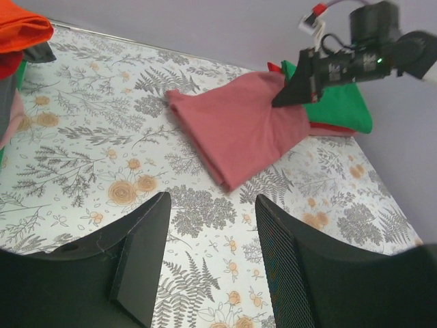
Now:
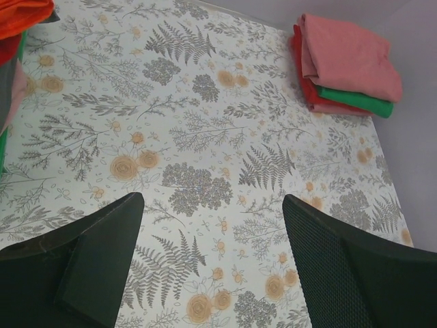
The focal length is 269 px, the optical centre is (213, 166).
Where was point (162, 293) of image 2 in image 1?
[176, 324]
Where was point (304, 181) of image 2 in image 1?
[305, 197]
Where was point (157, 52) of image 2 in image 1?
[146, 90]
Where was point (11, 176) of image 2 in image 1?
[3, 205]
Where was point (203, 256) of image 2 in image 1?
[216, 279]
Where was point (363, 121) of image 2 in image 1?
[347, 142]
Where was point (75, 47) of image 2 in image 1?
[69, 89]
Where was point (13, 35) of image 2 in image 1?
[16, 51]
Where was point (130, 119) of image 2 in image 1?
[125, 148]
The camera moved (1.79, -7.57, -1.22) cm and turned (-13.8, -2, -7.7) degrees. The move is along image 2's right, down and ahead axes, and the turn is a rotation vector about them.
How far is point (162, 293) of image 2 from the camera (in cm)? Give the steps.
Same point in image 1: (176, 324)
Lens distortion: small
Corrected for the turn = (176, 324) rotated by (13.8, 2, 7.7) degrees = (174, 241)
Parallax in y = 241 - 293 = -52 px
Pixels from centre = 241 - 166 = 75 px
Depth = (focal length * move down - pixels from centre * move ahead) / parallax = (269 * (-7.57) - 75 * (-1.22)) / (-52) = (-2036.33 - (-91.5)) / (-52) = -1944.83 / (-52) = 37.4 cm
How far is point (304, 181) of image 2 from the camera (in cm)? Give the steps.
Same point in image 1: (305, 197)
Lens distortion: small
Corrected for the turn = (305, 197) rotated by (13.8, 2, 7.7) degrees = (315, 145)
Parallax in y = 145 - 181 = -36 px
Pixels from centre = 145 - 166 = -21 px
Depth = (focal length * move down - pixels from centre * move ahead) / parallax = (269 * (-7.57) - (-21) * (-1.22)) / (-36) = (-2036.33 - 25.62) / (-36) = -2061.95 / (-36) = 57.3 cm
